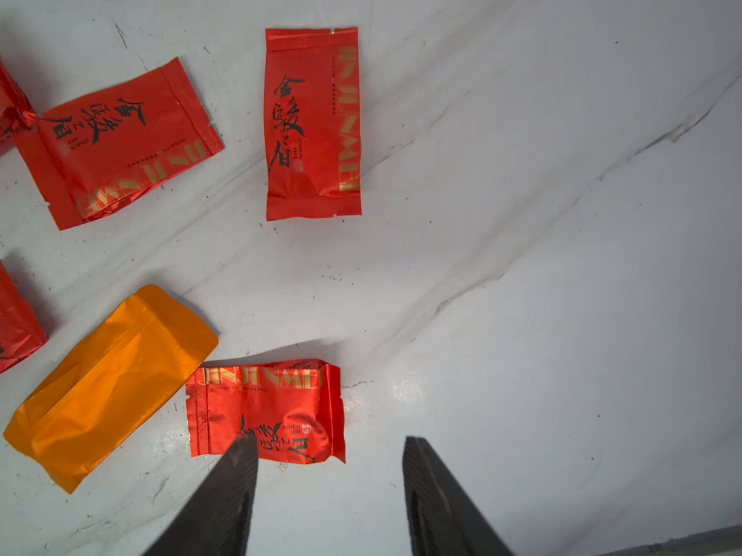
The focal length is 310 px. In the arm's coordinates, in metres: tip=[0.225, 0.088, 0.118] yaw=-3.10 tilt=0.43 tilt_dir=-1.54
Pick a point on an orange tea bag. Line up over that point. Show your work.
Orange tea bag: at (133, 362)
Going straight down, the gripper lands at: (334, 361)
Gap right in the picture ~ -0.115 m
Gap up in the picture ~ 0.002 m
Picture right, in the arm's axes = (cos(yaw), sin(yaw)) = (cos(-3.10), sin(-3.10)) = (-0.999, -0.042)
Picture up, in the arm's axes = (-sin(yaw), cos(yaw)) = (0.042, -0.999)
Move = gap right * picture right + gap up * picture up = -0.115 * (-0.999, -0.042) + 0.002 * (0.042, -0.999) = (0.115, 0.003) m
Goal = tip + move = (0.225, 0.088) + (0.115, 0.003) = (0.340, 0.091) m
Length of the move = sqrt(0.115**2 + 0.003**2) = 0.115 m
Lined up to begin with (within 0.02 m)? 0.115 >= 0.02, so no
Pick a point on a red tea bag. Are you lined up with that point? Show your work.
Red tea bag: at (312, 82)
Going straight down, the gripper lands at: (334, 361)
Gap right in the picture ~ -0.014 m
Gap up in the picture ~ 0.152 m
Picture right, in the arm's axes = (cos(yaw), sin(yaw)) = (cos(-3.10), sin(-3.10)) = (-0.999, -0.042)
Picture up, in the arm's axes = (-sin(yaw), cos(yaw)) = (0.042, -0.999)
Move = gap right * picture right + gap up * picture up = -0.014 * (-0.999, -0.042) + 0.152 * (0.042, -0.999) = (0.020, -0.151) m
Goal = tip + move = (0.225, 0.088) + (0.020, -0.151) = (0.245, -0.063) m
Length of the move = sqrt(0.020**2 + (-0.151)**2) = 0.152 m
Lined up (within 0.02 m)? 0.152 >= 0.02, so no
